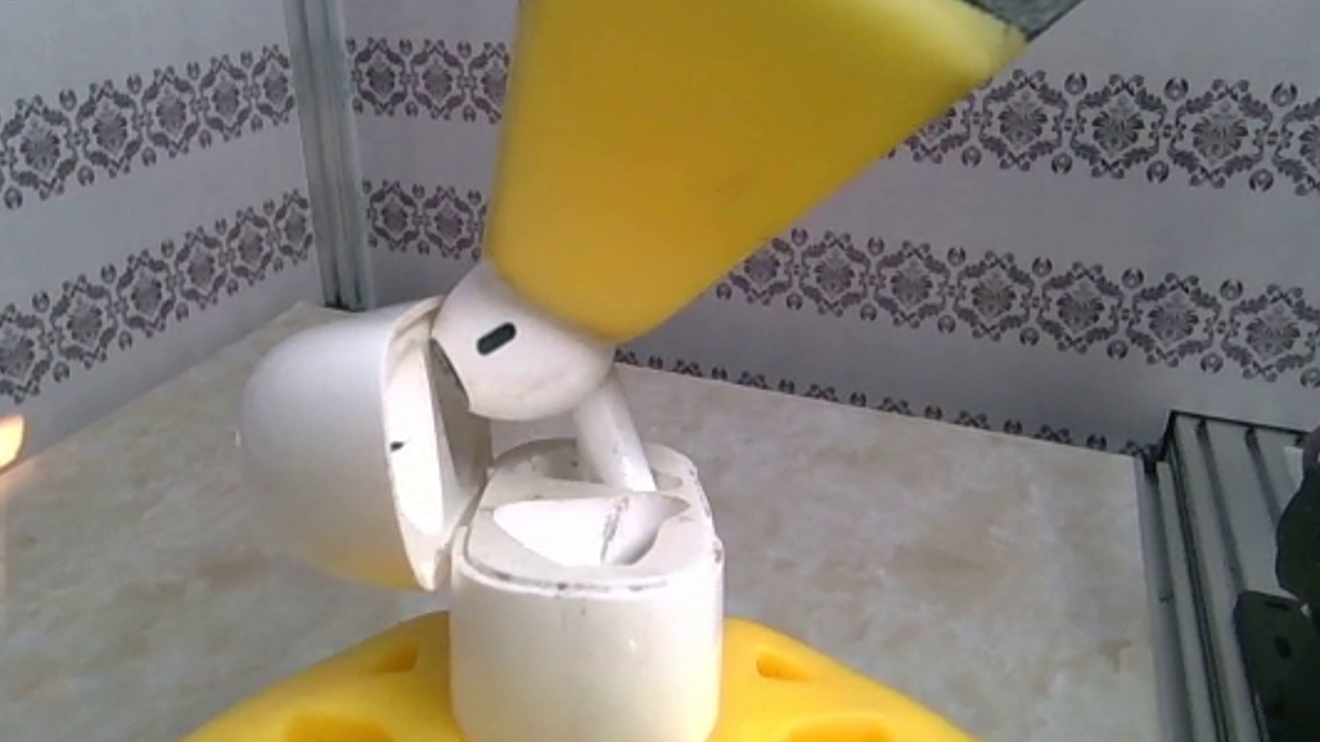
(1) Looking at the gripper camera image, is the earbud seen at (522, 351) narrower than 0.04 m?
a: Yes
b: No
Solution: a: Yes
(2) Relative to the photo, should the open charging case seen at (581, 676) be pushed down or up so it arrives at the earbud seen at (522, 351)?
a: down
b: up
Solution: b: up
